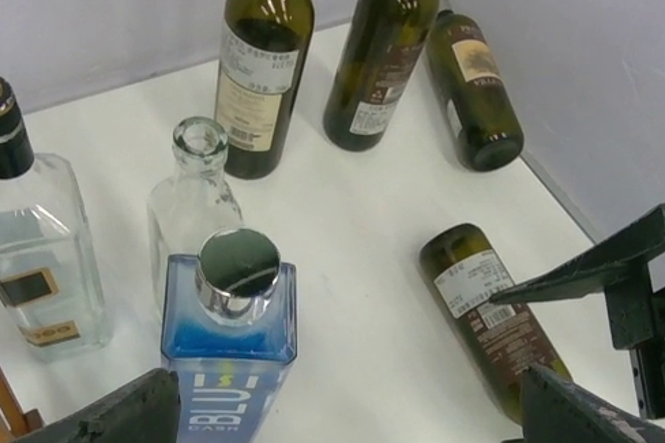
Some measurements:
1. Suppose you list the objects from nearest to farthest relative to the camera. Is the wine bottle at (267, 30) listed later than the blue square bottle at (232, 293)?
Yes
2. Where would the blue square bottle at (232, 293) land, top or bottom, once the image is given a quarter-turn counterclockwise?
Bottom
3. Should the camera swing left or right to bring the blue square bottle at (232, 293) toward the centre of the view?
Left
